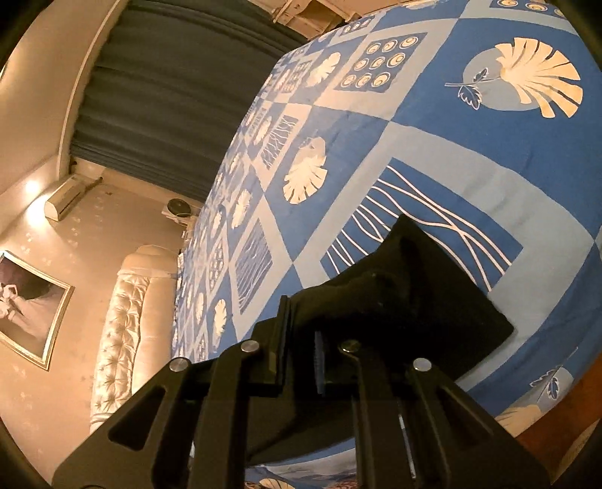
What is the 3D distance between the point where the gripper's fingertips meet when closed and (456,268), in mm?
112

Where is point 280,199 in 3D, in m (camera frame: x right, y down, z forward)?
(-0.038, -0.082, 0.424)

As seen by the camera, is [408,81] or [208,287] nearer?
[408,81]

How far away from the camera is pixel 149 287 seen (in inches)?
63.20

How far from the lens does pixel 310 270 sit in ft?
0.938

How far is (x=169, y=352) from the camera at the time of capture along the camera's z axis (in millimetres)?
1269

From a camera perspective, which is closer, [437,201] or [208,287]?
[437,201]

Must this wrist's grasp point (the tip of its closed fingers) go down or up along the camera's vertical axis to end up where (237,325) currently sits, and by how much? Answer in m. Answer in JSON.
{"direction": "down", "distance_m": 0.128}

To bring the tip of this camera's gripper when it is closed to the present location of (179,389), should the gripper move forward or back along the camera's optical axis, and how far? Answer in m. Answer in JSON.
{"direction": "back", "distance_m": 0.077}

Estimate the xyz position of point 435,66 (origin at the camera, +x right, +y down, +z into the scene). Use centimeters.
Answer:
(16.2, -21.5, 18.1)

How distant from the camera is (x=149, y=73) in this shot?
1818mm

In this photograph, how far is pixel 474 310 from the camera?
0.118 metres

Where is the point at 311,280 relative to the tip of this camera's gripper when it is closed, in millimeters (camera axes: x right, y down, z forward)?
(11, 7, 151)

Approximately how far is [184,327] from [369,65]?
129.5 centimetres

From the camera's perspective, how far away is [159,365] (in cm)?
115.7

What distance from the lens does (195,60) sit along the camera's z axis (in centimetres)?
193.8

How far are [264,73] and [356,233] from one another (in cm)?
300.9

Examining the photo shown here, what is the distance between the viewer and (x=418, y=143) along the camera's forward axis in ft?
0.639

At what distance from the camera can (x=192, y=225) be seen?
2.286 metres

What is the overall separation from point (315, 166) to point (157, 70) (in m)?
3.115

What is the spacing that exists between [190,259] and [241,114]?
2.077 m

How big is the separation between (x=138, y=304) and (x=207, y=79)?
102.39 inches

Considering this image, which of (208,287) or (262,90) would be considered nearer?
(208,287)

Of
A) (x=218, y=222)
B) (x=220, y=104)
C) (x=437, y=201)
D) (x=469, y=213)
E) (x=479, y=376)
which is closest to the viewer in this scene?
(x=479, y=376)

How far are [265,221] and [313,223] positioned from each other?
0.564ft

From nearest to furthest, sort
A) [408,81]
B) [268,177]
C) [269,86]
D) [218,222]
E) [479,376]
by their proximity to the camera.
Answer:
1. [479,376]
2. [408,81]
3. [268,177]
4. [218,222]
5. [269,86]

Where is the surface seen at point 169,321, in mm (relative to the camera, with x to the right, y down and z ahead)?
(-977, 572, 1451)
